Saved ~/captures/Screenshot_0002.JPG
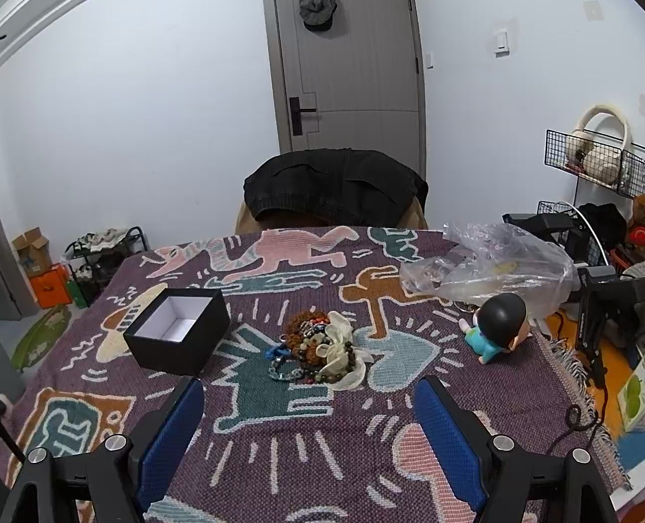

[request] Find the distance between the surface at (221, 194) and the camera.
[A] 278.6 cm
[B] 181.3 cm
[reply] [B]
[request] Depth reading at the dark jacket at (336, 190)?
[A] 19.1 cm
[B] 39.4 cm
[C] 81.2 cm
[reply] [C]
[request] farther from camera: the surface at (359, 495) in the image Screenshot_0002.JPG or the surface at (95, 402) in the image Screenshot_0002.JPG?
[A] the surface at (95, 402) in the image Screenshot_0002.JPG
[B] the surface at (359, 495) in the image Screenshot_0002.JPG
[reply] [A]
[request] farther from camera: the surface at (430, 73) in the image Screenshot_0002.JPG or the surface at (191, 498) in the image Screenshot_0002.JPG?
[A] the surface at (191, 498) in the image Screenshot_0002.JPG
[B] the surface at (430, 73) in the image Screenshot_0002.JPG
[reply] [B]
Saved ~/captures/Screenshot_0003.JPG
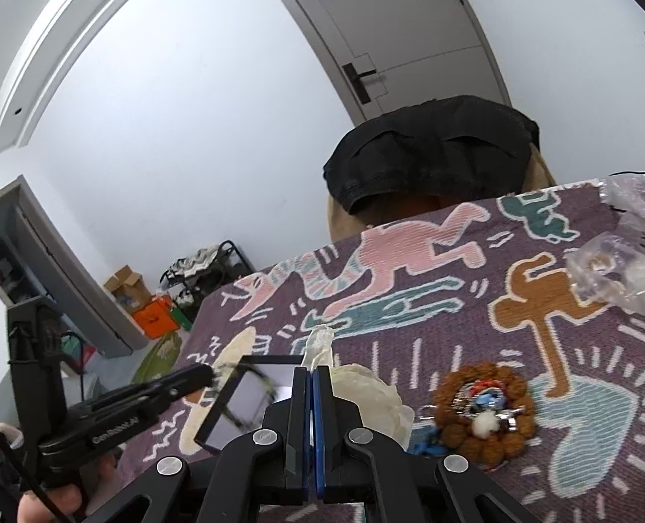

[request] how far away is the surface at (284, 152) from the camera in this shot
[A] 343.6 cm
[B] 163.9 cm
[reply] [B]
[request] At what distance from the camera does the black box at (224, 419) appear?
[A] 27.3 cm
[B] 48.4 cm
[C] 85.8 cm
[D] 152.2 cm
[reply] [A]
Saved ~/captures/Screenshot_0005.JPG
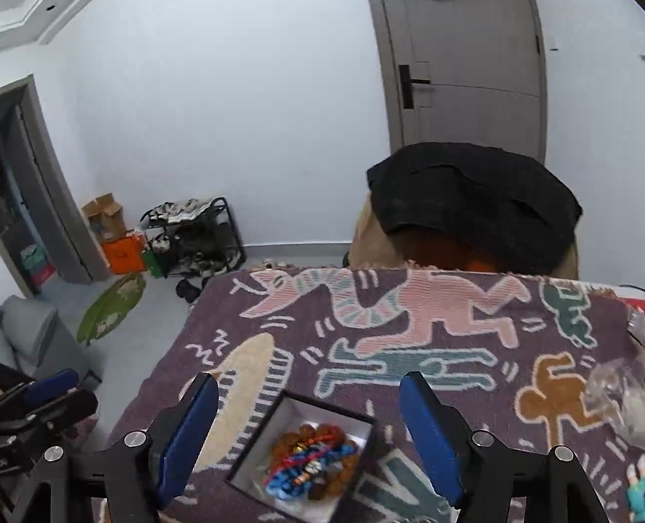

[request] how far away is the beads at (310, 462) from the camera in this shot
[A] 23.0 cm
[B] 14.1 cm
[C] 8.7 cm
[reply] [A]
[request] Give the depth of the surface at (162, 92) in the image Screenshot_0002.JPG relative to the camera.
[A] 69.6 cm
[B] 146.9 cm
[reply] [B]
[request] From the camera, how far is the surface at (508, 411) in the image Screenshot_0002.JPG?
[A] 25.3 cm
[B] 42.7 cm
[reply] [A]
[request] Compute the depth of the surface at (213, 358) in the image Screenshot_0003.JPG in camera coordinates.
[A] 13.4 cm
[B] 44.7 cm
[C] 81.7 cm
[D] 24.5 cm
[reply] [B]
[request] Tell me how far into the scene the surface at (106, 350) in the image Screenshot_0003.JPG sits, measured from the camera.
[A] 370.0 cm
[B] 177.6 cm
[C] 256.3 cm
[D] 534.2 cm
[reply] [C]
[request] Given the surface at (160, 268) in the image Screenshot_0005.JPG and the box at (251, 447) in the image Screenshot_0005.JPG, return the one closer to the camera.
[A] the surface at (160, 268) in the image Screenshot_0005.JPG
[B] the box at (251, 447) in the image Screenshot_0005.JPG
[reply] [B]
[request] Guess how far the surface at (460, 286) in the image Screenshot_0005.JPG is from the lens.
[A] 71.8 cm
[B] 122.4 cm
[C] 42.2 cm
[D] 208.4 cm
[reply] [C]
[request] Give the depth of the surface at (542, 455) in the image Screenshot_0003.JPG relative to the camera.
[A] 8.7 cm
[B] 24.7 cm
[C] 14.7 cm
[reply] [C]
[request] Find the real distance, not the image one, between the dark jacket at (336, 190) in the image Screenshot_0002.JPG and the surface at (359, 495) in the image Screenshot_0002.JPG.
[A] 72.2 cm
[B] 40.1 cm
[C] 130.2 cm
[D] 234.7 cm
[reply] [A]
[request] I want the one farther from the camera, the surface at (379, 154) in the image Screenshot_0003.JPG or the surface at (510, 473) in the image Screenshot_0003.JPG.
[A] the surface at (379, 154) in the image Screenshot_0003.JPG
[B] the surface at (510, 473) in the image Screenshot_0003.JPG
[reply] [A]
